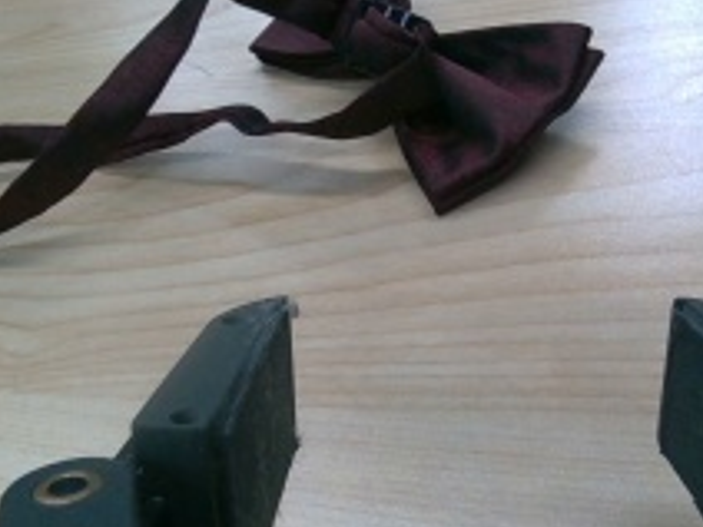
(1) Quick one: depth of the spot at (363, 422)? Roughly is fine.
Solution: About 15 centimeters.
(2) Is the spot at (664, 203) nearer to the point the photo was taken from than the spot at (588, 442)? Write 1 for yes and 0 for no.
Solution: 0
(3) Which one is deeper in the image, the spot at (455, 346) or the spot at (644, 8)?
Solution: The spot at (644, 8).
